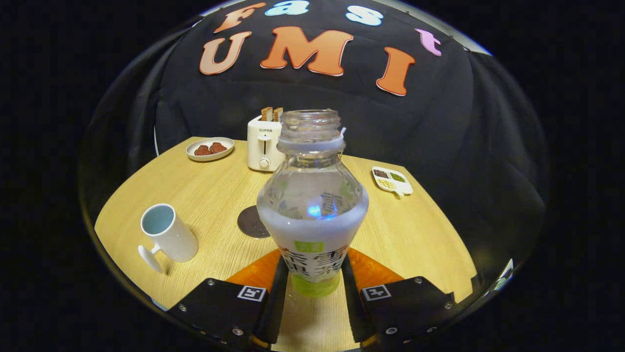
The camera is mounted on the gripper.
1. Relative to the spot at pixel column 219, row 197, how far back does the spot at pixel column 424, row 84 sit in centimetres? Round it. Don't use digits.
seventeen centimetres
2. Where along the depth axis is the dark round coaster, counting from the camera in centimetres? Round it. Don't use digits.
twenty-six centimetres
